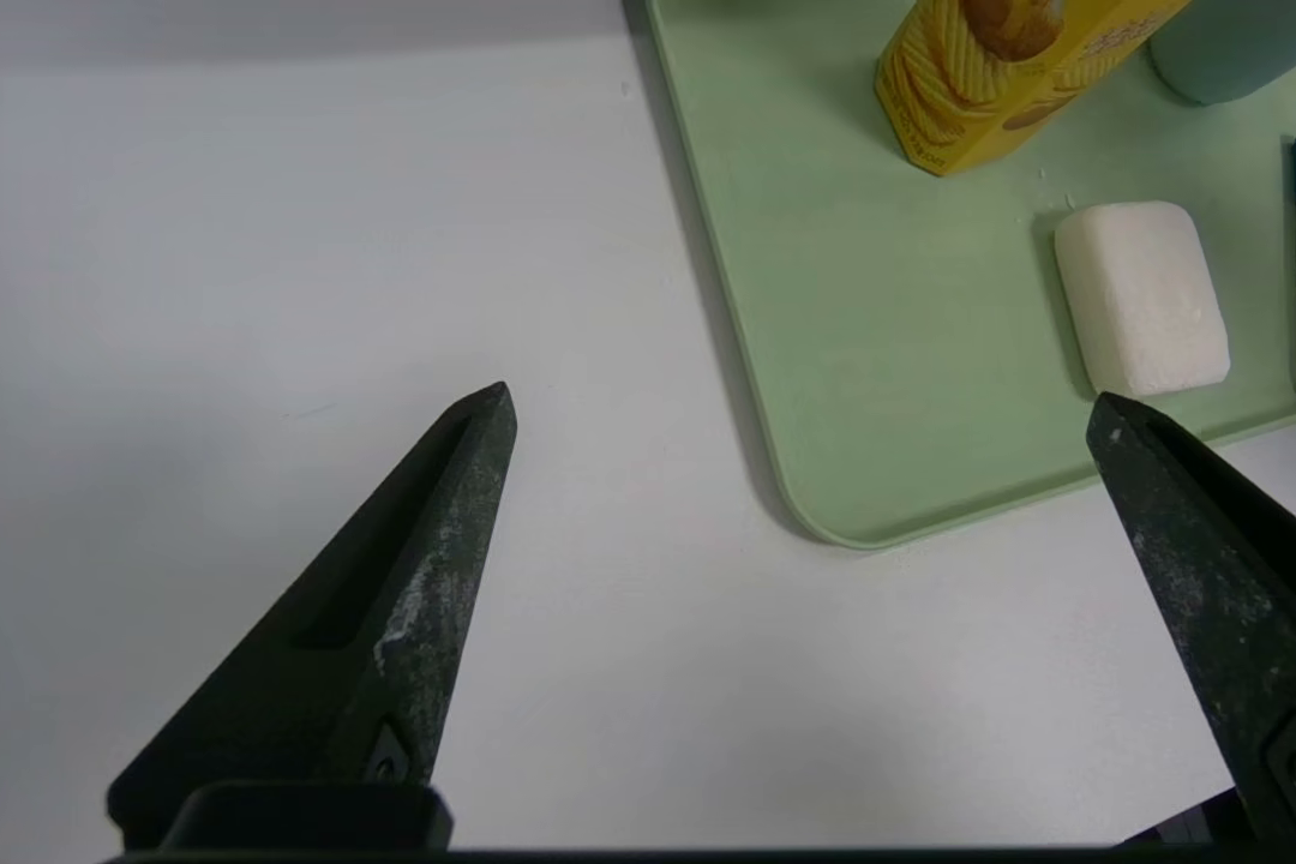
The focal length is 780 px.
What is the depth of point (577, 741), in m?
0.258
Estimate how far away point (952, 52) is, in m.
0.287
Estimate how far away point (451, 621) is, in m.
0.093
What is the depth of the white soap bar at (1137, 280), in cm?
33.5
